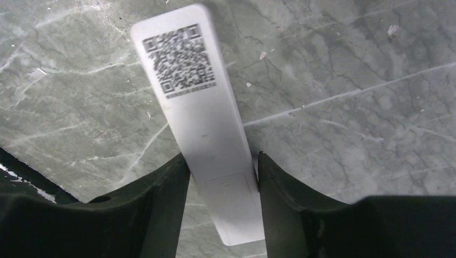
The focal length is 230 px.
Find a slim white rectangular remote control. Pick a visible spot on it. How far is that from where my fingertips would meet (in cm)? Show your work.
Where the fingertips would meet: at (223, 157), depth ≈ 14.9 cm
Slim white rectangular remote control: at (175, 37), depth ≈ 9.9 cm
Ahead = object depth − fingertip depth = 9.9 − 14.9 = -5.0 cm
Right of the fingertips ≈ -1.9 cm
Down from the fingertips ≈ -5.7 cm
Straight-line distance = √(ahead² + right² + down²) = √((-5.0)² + (-1.9)² + (-5.7)²) = 7.8 cm
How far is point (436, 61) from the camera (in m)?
0.128
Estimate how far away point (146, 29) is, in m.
0.097
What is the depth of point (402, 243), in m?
0.029
